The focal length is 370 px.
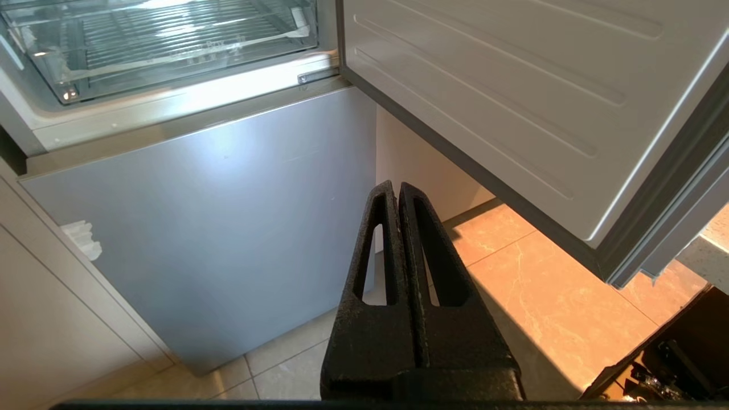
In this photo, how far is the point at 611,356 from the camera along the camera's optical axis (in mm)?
1122

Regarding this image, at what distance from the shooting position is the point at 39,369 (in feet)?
2.875

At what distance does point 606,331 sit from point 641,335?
0.108m

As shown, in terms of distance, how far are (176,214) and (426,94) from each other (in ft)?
1.685

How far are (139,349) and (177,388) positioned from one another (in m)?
0.192

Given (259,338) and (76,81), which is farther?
(259,338)

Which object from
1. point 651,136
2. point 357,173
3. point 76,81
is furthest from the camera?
point 357,173

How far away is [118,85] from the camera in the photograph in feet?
1.978

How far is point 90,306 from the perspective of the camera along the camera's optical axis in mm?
835

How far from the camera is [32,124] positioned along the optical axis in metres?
0.560

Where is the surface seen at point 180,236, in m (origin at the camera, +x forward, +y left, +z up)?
(0.738, 0.367, -0.060)

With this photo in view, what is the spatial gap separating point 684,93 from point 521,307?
1.126m

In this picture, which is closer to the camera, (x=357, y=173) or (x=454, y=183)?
(x=357, y=173)

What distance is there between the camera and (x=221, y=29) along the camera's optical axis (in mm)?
669

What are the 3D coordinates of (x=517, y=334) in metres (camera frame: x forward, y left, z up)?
(1.182, -0.501, -0.415)

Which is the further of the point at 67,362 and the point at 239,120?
the point at 67,362

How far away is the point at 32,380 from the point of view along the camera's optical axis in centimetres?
88.9

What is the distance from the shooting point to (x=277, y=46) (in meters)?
0.708

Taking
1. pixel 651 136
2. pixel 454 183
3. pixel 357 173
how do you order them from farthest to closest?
1. pixel 454 183
2. pixel 357 173
3. pixel 651 136

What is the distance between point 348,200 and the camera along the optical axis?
3.042 ft

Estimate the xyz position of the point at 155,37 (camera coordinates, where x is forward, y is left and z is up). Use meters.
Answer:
(0.622, 0.353, 0.286)

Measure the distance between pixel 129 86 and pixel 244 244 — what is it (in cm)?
38.5

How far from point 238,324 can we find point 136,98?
2.151 ft
